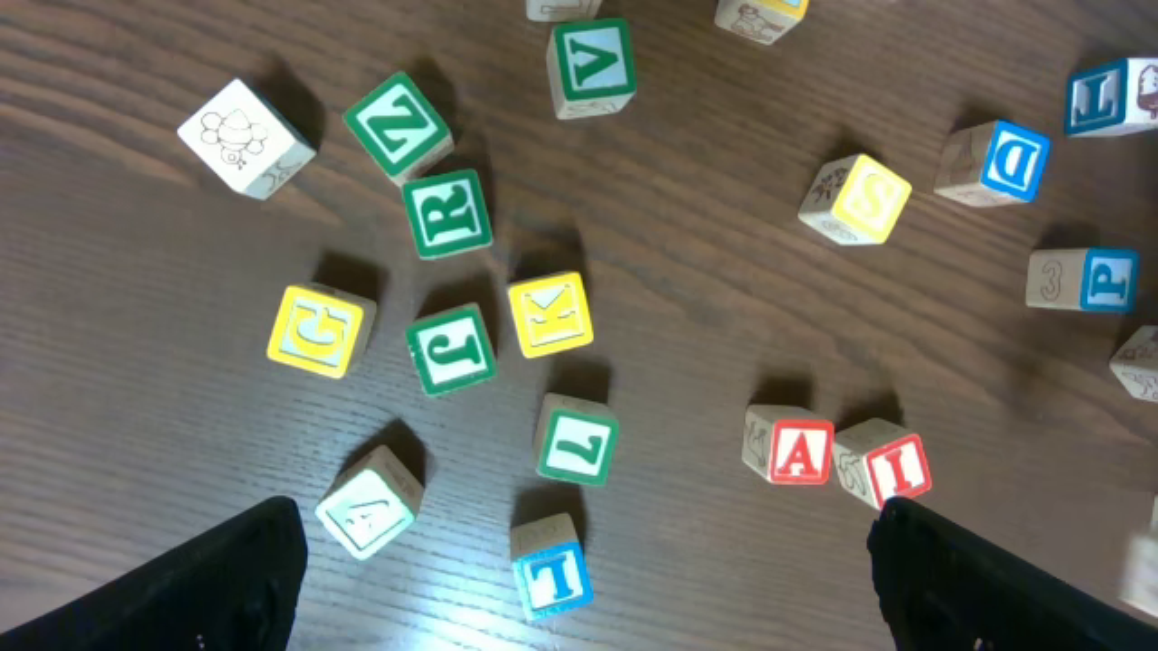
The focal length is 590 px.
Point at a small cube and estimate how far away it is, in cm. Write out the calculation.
Location: (371, 503)
Endpoints: (342, 473), (399, 534)
Apparent size = √((399 - 342)² + (534 - 473)²) = 83 px
Physical size ≈ 3.4 cm
Depth = focal length × physical size / apparent size = 590 × 3.4 / 83 = 24.2 cm
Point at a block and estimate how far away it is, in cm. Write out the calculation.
Location: (239, 134)
Endpoints: (216, 172), (276, 112)
Apparent size = √((276 - 216)² + (172 - 112)²) = 85 px
Physical size ≈ 3.1 cm
Depth = focal length × physical size / apparent size = 590 × 3.1 / 85 = 21.5 cm
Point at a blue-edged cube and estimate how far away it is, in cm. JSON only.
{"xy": [996, 154], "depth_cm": 26.3}
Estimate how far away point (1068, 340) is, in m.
0.31
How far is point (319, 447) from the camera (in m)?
0.26
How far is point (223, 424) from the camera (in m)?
0.25
